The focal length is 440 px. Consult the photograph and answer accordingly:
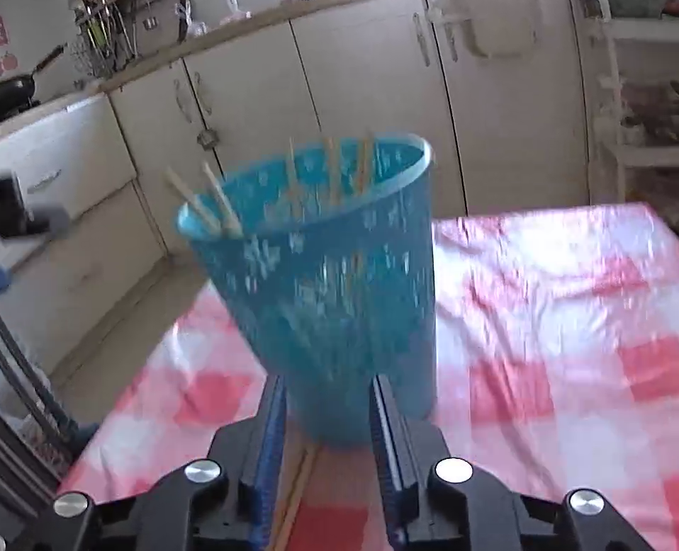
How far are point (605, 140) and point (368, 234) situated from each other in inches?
36.57

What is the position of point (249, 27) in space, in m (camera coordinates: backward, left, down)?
(-1.068, 0.250, -0.698)

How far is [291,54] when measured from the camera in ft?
3.575

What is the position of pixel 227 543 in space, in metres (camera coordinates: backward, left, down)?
(-0.064, 0.019, 0.047)

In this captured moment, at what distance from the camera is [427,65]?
3.338 ft

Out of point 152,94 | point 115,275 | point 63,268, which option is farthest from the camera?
point 115,275

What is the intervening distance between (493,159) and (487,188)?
0.086 meters

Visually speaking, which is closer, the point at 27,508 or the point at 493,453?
the point at 493,453

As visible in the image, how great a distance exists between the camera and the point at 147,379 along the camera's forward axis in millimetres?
358

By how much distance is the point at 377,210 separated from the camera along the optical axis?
0.573ft

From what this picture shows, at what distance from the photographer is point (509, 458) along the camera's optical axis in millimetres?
219

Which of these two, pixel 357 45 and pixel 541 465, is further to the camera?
pixel 357 45

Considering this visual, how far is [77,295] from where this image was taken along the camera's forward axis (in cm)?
119.3

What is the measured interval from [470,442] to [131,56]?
6.335 feet

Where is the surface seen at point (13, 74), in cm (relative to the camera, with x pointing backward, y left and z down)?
(-135.8, 141.5, -89.4)

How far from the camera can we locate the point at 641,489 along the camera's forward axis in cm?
16.9

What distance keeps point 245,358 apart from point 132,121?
4.232 ft

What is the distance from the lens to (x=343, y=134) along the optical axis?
46.85 inches

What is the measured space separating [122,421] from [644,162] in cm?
102.2

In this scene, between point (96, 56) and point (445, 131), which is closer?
point (445, 131)

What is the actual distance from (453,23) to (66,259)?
127.2 cm

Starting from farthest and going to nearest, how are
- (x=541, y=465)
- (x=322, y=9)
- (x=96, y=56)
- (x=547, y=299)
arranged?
(x=96, y=56) → (x=322, y=9) → (x=547, y=299) → (x=541, y=465)

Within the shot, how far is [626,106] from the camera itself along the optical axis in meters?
0.781
